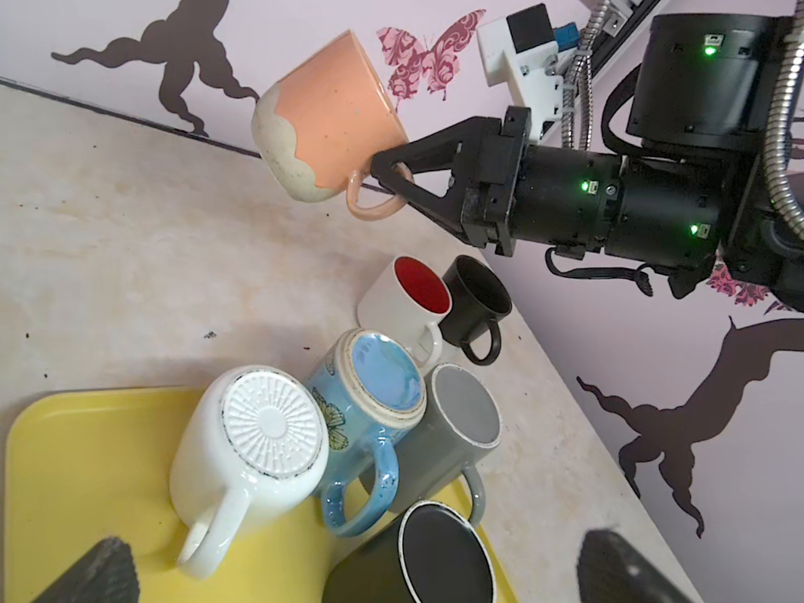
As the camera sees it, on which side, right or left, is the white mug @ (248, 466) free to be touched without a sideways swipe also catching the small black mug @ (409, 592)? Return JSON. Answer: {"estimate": "left"}
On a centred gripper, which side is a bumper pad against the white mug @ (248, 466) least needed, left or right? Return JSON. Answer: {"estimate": "right"}
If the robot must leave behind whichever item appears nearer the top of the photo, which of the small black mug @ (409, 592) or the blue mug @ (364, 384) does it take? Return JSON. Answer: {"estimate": "the small black mug"}
